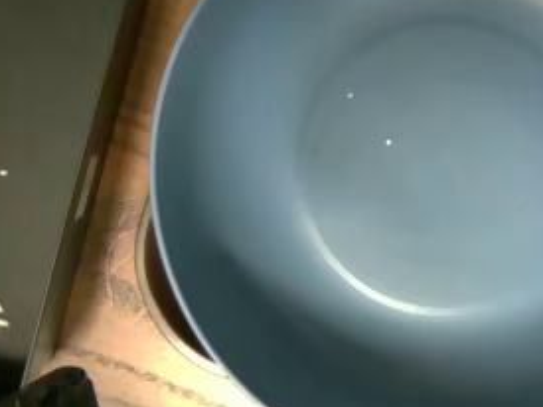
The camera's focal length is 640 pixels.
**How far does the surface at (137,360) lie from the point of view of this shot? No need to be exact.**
27cm

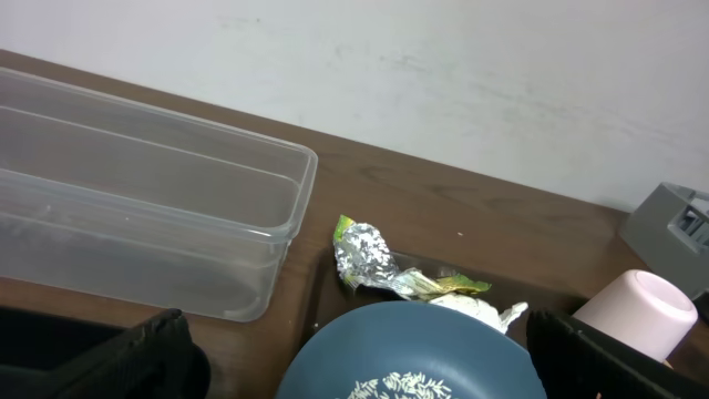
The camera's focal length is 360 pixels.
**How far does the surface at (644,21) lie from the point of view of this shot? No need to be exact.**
52cm

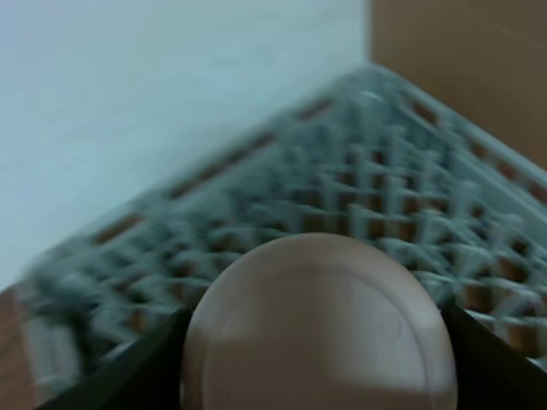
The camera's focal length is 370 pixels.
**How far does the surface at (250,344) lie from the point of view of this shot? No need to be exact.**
7cm

